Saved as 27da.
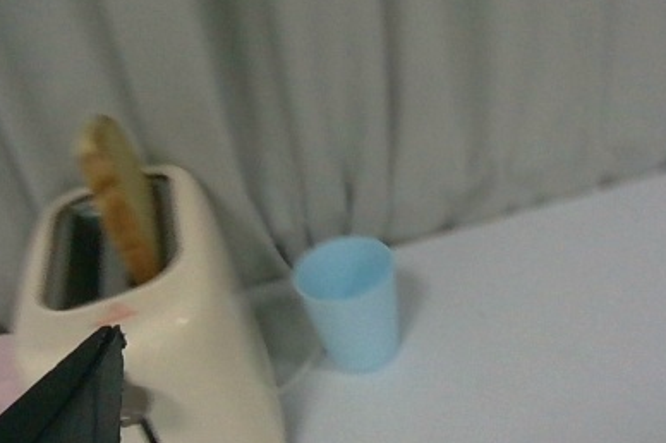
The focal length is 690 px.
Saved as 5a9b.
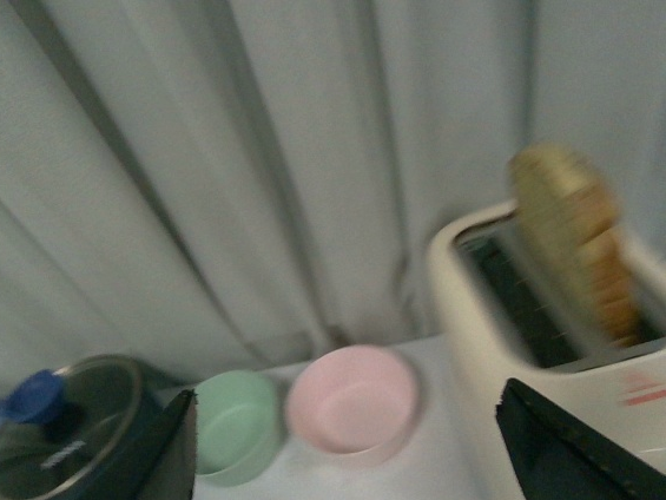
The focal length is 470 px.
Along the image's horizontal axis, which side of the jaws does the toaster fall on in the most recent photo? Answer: right
